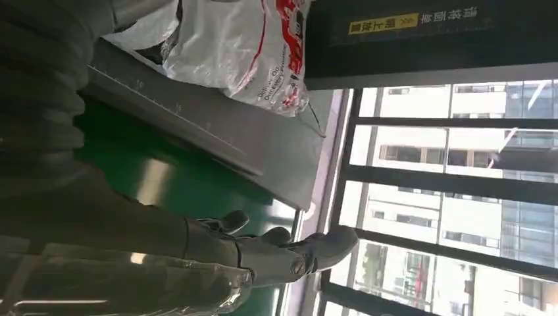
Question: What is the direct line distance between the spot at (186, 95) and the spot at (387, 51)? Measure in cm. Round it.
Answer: Roughly 24 cm

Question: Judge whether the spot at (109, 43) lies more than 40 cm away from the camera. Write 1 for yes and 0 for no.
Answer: 0

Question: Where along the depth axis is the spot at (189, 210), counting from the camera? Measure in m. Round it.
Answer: Roughly 0.38 m

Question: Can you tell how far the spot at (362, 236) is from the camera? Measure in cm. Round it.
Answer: Roughly 226 cm

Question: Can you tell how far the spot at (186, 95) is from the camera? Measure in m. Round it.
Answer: Roughly 0.29 m

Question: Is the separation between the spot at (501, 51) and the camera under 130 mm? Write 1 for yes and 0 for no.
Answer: 0

